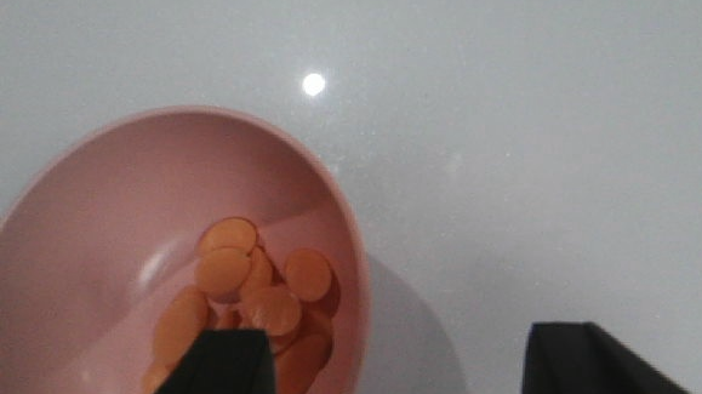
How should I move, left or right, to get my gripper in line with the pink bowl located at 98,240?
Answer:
Left.
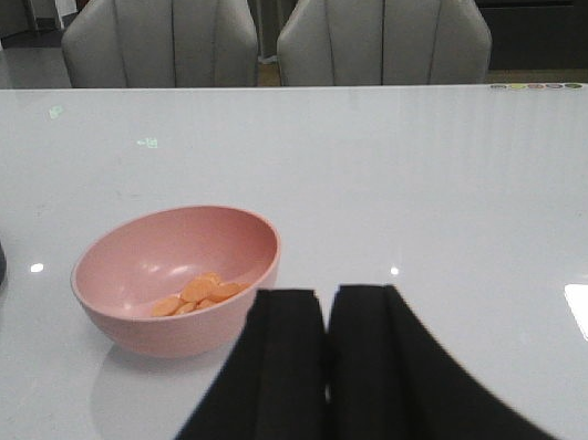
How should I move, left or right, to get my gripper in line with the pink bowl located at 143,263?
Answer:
Left.
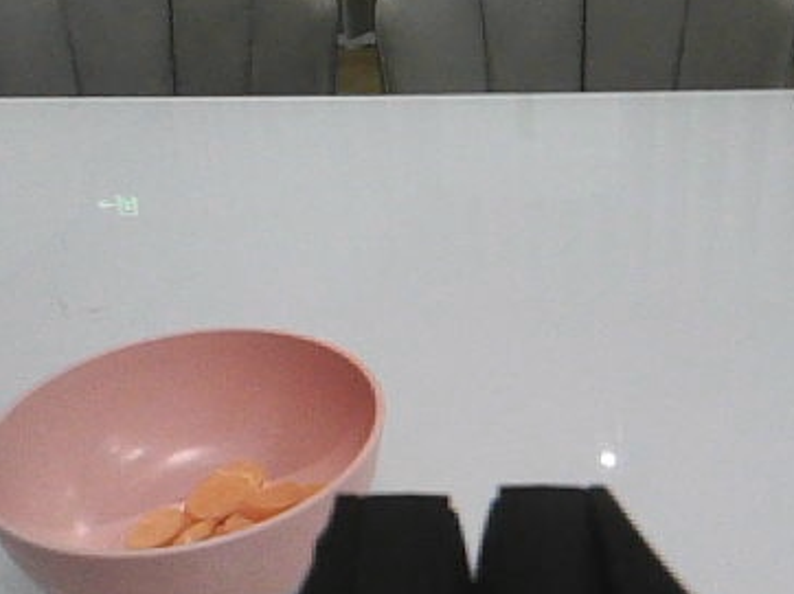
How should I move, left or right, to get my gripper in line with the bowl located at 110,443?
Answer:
Left.
